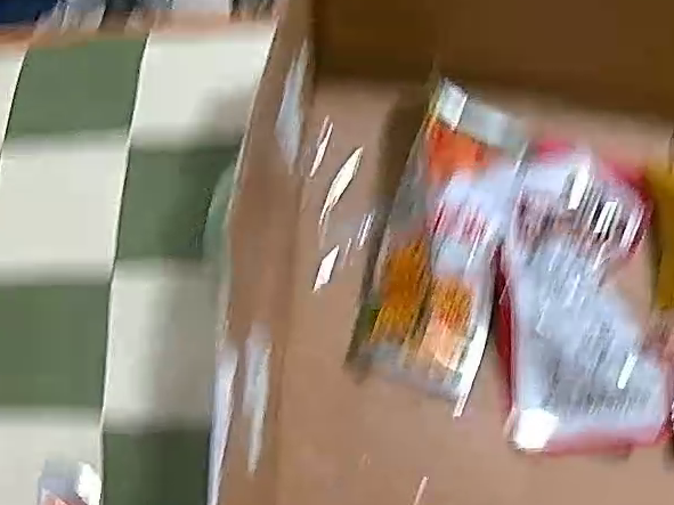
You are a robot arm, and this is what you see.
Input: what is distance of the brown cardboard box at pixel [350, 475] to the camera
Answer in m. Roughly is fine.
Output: Estimated at 0.31 m.
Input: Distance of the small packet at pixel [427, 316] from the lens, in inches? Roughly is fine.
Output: That's 12 in.
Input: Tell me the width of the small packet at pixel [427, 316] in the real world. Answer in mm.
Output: I'd say 53 mm.
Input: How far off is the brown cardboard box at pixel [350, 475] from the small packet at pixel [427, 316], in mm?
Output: Estimated: 79 mm.
